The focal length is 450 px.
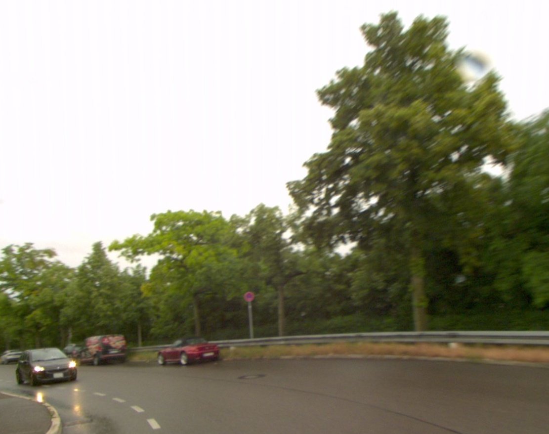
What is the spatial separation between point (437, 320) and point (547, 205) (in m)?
5.89

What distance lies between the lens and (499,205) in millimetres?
14855

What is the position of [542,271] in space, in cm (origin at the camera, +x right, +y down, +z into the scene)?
(744, 151, 1226)

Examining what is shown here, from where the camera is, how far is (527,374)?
9.30 m

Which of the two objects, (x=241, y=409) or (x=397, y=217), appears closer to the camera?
(x=241, y=409)

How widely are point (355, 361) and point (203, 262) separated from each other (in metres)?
9.93

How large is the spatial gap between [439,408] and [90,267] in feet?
106

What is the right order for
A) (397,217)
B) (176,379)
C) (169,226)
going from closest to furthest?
(397,217)
(176,379)
(169,226)

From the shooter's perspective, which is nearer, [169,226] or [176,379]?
[176,379]

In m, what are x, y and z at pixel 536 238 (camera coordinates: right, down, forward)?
(8.04, 0.68, 13.77)

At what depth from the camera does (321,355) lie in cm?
1630

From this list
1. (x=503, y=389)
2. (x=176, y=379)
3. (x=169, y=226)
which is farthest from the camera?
(x=169, y=226)

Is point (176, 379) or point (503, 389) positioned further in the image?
point (176, 379)

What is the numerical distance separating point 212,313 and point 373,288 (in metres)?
14.2

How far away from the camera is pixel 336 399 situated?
848 centimetres

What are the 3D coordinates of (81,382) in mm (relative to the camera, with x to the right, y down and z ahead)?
(-7763, 6566, 17256)

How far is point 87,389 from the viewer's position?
14.3 m

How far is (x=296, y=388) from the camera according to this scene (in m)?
10.3

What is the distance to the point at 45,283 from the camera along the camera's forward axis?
41707 mm

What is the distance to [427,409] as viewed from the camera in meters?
7.03

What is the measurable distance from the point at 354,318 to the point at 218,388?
36.1ft

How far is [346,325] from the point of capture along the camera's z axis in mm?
21001

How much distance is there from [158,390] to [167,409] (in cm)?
339
